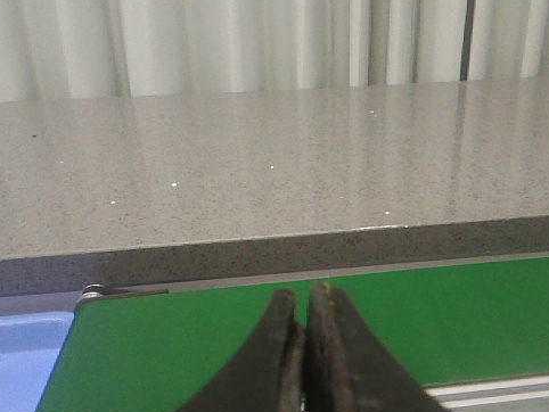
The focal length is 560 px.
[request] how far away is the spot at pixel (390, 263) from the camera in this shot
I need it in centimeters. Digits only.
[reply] 56.9
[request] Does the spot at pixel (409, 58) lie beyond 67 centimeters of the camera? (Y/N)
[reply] Y
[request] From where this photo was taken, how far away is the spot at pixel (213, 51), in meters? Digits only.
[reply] 1.098
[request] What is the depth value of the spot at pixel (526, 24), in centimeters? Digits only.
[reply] 110.3
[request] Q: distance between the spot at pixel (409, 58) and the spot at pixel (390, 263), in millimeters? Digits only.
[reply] 686
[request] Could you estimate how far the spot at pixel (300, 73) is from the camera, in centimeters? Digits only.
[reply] 112.1
